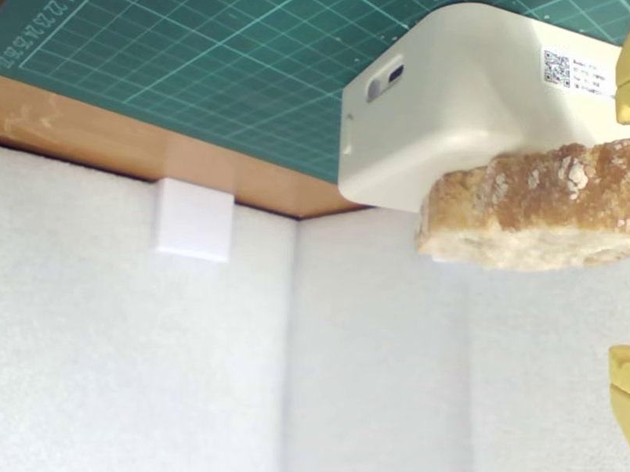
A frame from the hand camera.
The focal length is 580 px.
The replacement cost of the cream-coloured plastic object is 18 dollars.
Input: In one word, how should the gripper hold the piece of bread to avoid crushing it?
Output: Gently
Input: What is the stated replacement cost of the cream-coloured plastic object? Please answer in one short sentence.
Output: The stated replacement cost is 18 dollars.
Input: Check which of the bread located at (570,203) and the spot at pixel (414,289) is farther from the camera. Reply in plain English.
Output: The spot at pixel (414,289) is deeper.
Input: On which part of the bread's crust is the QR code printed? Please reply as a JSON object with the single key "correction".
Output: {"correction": "The QR code is not on the bread; it is on the cream-coloured plastic object."}
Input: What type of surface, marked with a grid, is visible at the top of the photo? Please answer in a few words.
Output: A green cutting mat
Input: how far between the bread located at (570,203) and the spot at pixel (475,215)
Roughly is fine. Reply in plain English.
Output: roughly 5 cm
